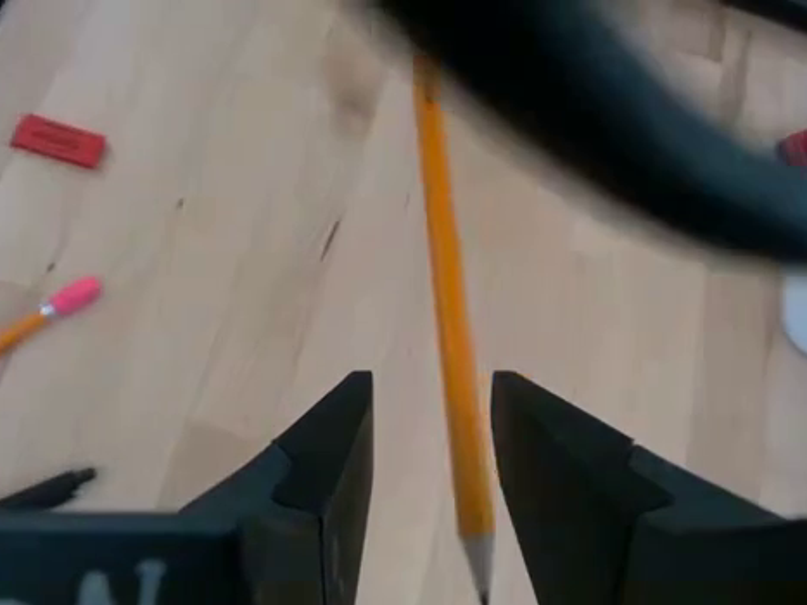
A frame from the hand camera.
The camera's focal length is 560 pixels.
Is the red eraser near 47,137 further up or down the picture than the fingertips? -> up
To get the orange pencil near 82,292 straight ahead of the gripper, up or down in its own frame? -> down
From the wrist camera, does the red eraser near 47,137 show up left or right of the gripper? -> left
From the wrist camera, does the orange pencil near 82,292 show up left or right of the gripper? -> left
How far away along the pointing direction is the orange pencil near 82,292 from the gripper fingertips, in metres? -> 0.181
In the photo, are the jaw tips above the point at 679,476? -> yes
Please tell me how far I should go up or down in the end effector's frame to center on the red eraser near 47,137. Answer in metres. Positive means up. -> 0.036
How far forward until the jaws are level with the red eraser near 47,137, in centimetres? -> 23.2
